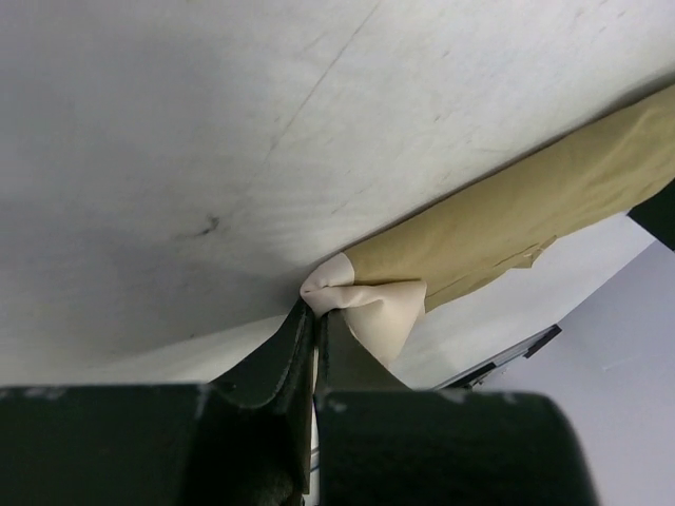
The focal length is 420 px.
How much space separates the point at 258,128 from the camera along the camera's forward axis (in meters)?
0.08

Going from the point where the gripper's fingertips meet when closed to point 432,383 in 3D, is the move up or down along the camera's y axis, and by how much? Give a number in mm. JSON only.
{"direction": "down", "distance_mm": 125}

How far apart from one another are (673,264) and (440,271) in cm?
67.1

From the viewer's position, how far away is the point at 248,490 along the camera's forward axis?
0.05 metres

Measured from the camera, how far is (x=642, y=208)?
33.0 centimetres

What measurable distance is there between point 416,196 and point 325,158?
0.153 ft

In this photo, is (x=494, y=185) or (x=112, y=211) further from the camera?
(x=494, y=185)

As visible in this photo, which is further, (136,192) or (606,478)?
(606,478)

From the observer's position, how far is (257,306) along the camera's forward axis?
0.442 ft

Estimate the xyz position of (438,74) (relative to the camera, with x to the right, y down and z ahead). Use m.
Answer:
(0.025, -0.044, 0.099)

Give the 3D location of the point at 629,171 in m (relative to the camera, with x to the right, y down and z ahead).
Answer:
(0.133, -0.039, 0.186)

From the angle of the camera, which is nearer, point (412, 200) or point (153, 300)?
point (153, 300)

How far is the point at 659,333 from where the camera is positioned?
0.66 m

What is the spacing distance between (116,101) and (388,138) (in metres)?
0.06

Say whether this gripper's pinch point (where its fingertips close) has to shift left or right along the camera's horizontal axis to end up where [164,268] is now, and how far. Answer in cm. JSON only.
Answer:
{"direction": "left", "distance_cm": 3.6}

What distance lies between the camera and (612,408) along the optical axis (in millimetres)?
721

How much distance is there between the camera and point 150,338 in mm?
117

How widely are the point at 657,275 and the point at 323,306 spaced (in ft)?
2.40

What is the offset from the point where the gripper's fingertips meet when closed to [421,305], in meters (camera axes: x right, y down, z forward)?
(0.039, 0.002, 0.016)

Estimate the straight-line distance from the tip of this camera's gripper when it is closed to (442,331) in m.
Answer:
0.18

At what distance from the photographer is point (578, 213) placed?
206 mm

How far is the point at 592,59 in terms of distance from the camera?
0.13 metres

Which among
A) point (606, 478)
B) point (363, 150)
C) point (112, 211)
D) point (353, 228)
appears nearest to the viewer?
point (112, 211)

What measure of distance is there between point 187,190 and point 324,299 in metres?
0.06

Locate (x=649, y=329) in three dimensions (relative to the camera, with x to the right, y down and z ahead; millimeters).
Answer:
(511, 117, 667)

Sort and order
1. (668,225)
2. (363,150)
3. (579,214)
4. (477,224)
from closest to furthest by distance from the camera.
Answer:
(363,150) < (477,224) < (579,214) < (668,225)

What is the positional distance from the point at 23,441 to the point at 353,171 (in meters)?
0.09
